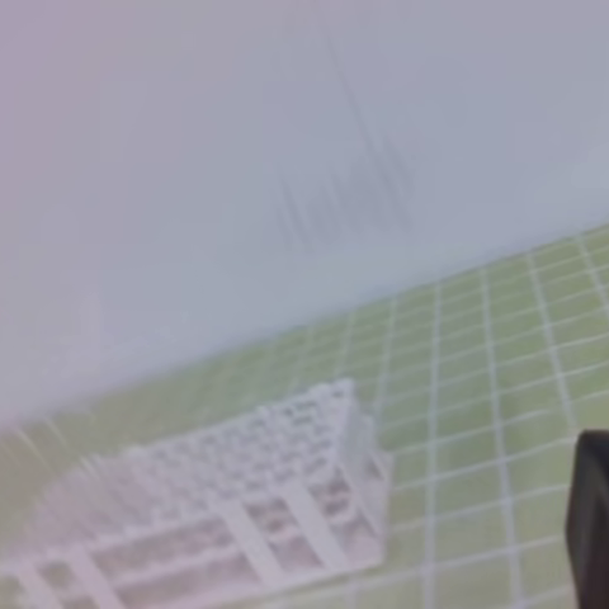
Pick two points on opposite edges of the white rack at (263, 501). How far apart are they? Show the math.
Real span ≈ 25.3 cm
Opposite edges: (18, 580), (390, 461)
Span in the image = √((390 − 18)² + (580 − 461)²) = 391 px
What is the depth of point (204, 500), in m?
0.46
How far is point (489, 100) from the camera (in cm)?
73.7
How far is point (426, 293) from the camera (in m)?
0.79
